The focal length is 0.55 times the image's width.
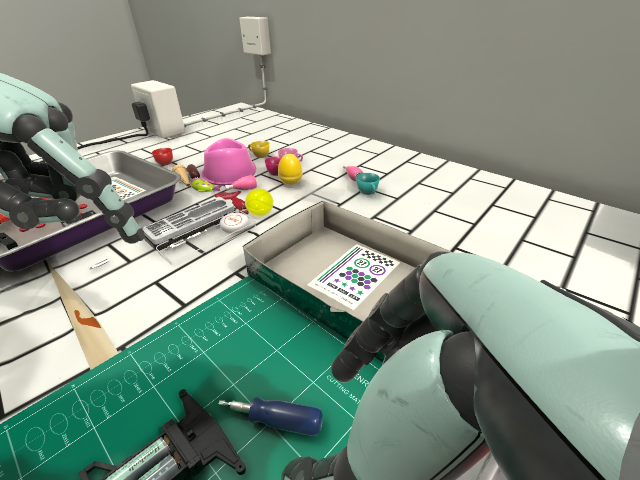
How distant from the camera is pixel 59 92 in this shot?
1380 mm

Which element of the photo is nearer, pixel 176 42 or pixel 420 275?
pixel 420 275

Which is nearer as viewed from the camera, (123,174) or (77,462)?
(77,462)

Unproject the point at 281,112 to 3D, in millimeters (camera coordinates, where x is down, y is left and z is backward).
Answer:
(-378, 114, -1064)

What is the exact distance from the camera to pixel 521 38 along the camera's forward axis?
0.57 metres

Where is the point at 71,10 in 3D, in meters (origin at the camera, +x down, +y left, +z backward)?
(-0.841, 0.910, -1.313)

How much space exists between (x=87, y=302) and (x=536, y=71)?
725 millimetres

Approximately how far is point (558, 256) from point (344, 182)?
13.53 inches

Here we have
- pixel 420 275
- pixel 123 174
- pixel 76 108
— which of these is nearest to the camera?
pixel 420 275

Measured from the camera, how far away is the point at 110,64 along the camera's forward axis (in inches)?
57.63

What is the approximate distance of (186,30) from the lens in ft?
4.02

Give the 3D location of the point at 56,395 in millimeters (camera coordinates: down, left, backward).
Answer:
(136, 230, -313)

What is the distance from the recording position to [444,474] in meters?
0.08

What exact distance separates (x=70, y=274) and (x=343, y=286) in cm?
34.3

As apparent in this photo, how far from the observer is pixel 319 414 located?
0.901ft

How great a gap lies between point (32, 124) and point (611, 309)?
1.741 ft

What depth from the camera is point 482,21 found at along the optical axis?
1.978 ft

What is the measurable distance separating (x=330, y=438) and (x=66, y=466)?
19.7 centimetres

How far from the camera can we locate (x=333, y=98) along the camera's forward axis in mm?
901

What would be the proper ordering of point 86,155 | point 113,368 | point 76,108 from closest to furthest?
point 113,368
point 86,155
point 76,108

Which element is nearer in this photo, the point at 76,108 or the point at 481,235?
the point at 481,235

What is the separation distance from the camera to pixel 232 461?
26.1cm

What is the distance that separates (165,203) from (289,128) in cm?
41.9
